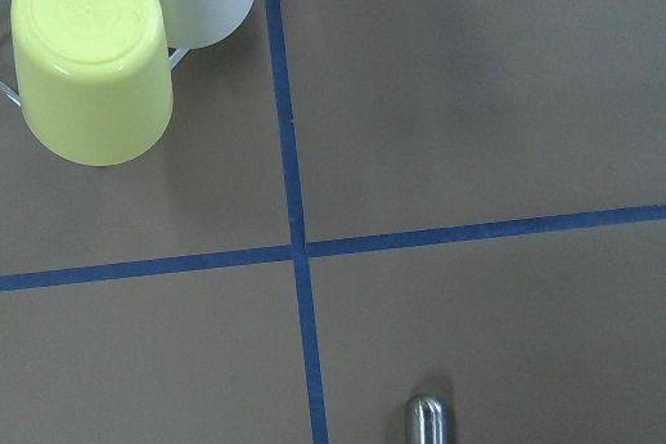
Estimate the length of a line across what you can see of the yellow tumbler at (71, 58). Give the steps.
True size ≈ 6.1 cm
Edges: (15, 66), (166, 47)
Size in the image = sqrt((166 - 15)^2 + (66 - 47)^2) = 152 px
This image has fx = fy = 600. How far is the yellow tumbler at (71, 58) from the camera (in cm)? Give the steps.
Distance from the camera = focal length * true size / size in the image = 600 * 6.1 / 152 = 24.1 cm
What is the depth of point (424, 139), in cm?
38.2
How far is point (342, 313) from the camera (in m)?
0.382
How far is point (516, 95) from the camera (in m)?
0.382
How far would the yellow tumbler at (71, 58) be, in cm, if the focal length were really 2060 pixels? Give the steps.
Distance from the camera = focal length * true size / size in the image = 2060 * 6.1 / 152 = 82.7 cm
